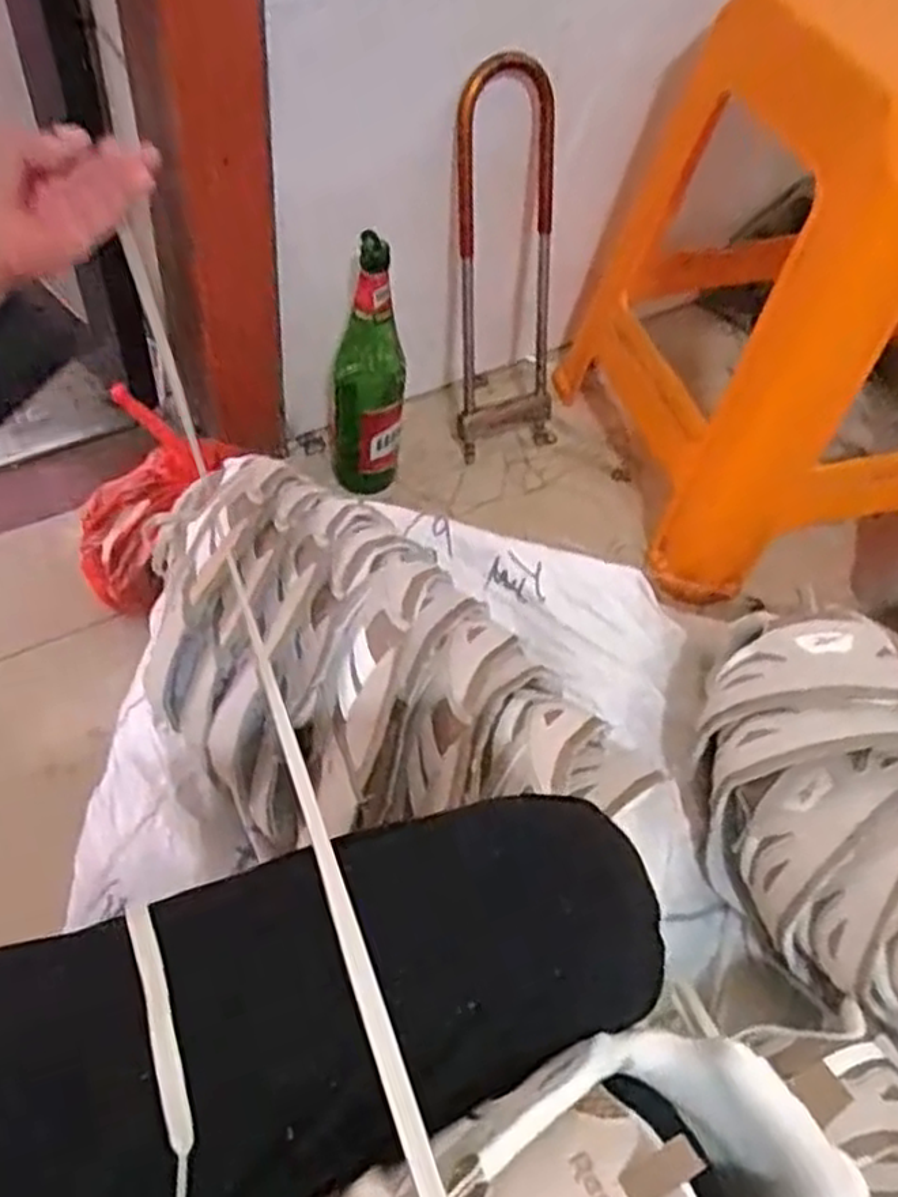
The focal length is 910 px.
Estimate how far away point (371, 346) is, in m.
0.887
